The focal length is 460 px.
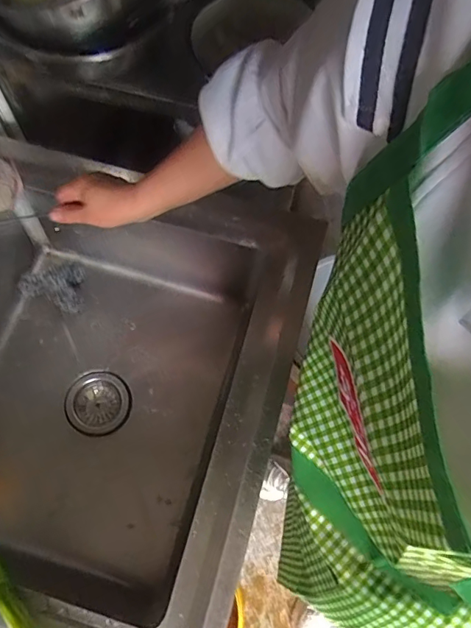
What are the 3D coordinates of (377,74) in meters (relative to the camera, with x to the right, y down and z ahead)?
(0.067, -0.114, 0.240)

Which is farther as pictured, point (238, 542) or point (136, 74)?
point (136, 74)

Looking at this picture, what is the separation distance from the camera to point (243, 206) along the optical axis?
68.6 centimetres

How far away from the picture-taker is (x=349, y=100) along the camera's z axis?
0.257m

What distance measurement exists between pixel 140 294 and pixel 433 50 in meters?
0.682

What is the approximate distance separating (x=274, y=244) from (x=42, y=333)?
1.408 ft

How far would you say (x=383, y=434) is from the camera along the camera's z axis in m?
0.268

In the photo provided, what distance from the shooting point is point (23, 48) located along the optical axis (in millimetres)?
592

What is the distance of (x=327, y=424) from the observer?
0.406 metres

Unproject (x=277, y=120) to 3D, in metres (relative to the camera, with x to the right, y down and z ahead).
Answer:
(0.034, -0.167, 0.425)

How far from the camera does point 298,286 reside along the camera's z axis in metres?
0.661

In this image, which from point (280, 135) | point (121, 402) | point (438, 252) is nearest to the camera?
point (438, 252)

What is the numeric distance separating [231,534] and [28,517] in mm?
344

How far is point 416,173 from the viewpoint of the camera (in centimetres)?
22.6

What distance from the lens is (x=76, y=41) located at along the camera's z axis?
2.005 feet

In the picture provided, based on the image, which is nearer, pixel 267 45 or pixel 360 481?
pixel 360 481

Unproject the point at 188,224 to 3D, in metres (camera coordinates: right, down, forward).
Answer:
(-0.072, -0.128, 0.683)

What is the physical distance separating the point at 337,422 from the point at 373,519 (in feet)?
0.263

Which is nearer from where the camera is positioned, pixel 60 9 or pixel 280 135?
pixel 280 135

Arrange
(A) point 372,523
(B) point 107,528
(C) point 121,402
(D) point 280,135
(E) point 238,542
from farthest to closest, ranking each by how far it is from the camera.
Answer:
1. (C) point 121,402
2. (B) point 107,528
3. (E) point 238,542
4. (D) point 280,135
5. (A) point 372,523

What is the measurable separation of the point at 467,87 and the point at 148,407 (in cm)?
66.6

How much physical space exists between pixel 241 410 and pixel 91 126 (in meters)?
0.658

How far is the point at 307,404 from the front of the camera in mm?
420
